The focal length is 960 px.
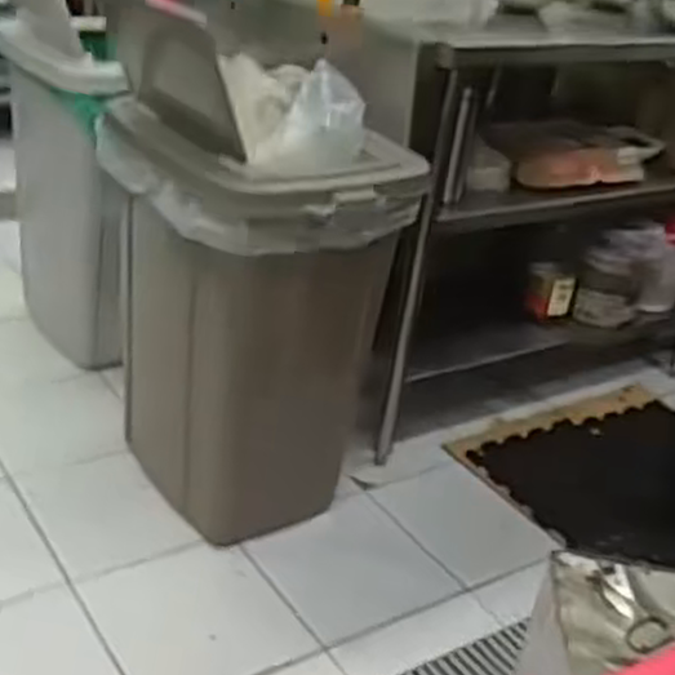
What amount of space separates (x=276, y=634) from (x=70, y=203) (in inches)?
41.20

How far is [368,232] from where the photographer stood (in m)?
1.44

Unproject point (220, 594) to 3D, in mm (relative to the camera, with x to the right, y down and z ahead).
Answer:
(-189, 412, 1539)

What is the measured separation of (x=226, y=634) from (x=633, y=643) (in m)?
0.63

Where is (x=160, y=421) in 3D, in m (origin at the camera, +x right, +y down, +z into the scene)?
(-0.314, 0.148, 1.687)

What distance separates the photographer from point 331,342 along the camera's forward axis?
61.31 inches

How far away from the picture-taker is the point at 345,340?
1574mm

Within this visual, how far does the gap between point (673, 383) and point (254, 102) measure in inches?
54.24

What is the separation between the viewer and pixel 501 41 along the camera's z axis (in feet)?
6.04

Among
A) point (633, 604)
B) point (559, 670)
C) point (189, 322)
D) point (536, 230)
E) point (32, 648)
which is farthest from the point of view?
point (536, 230)

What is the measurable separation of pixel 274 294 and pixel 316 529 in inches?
19.58

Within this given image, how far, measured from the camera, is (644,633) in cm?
112.1

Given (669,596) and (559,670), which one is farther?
(669,596)

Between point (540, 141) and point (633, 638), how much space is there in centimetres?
105.9

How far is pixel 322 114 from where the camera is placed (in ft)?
4.70

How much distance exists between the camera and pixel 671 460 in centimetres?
177.1

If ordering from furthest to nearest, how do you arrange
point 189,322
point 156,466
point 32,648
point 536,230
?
point 536,230
point 156,466
point 189,322
point 32,648

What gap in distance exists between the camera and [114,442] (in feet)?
6.62

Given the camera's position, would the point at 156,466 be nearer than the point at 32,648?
No

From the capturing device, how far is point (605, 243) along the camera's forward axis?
2.13 m

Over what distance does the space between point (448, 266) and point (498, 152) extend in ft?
0.82

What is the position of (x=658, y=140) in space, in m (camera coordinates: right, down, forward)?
(0.711, -0.440, 2.178)

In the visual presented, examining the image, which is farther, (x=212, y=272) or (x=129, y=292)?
(x=129, y=292)
